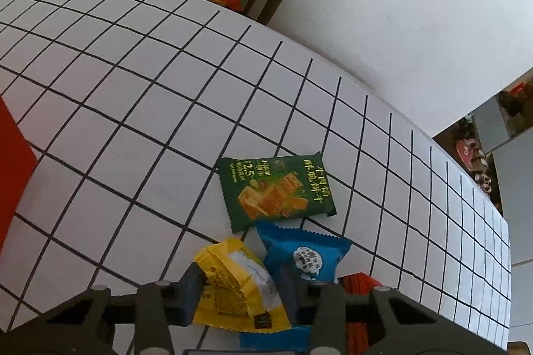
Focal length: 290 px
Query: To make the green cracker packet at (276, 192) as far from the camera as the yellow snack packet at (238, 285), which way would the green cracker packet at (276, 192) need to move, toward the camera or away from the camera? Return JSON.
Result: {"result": "toward the camera"}
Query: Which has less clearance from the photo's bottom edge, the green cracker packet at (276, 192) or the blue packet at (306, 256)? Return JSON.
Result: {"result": "the blue packet"}
